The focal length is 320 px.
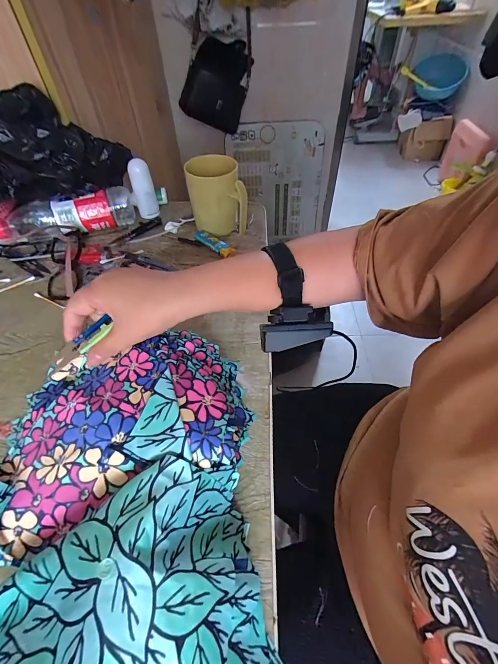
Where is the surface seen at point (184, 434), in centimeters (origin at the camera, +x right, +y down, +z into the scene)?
(-5.2, 8.2, 25.3)

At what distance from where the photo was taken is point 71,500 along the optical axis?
0.777 ft

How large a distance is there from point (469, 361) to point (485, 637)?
5.60 inches

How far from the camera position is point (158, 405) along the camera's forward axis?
0.261 metres

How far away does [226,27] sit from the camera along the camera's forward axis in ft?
3.136

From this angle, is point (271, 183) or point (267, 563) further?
point (271, 183)

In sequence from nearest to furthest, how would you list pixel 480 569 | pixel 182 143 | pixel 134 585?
1. pixel 480 569
2. pixel 134 585
3. pixel 182 143

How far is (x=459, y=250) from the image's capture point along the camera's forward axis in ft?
0.679

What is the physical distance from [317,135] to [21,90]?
108.4 cm

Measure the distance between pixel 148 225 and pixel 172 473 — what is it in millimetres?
471

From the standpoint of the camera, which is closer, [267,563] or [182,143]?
[267,563]

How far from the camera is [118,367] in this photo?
0.286m

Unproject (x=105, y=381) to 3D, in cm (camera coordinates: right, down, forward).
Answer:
(-12.7, 4.4, 28.1)

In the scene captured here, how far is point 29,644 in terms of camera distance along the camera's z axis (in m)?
0.184

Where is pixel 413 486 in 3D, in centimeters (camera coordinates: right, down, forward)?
(11.0, 10.3, 21.1)

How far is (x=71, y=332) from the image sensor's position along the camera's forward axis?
28.9 centimetres

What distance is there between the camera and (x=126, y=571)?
7.52 inches

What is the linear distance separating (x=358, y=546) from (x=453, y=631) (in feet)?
0.448

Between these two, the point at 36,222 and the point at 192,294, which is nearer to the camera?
the point at 192,294

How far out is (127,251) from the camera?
52.5 cm

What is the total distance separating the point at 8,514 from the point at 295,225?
1463 millimetres

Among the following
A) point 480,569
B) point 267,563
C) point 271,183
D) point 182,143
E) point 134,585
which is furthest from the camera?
point 271,183

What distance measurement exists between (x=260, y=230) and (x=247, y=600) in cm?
51.9
